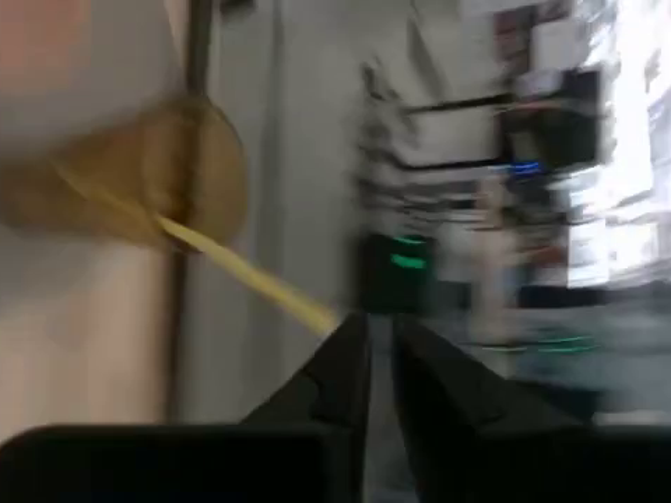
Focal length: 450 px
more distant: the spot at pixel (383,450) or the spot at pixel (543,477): The spot at pixel (383,450)
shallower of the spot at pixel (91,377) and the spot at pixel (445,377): The spot at pixel (445,377)
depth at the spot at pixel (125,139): 288 millimetres
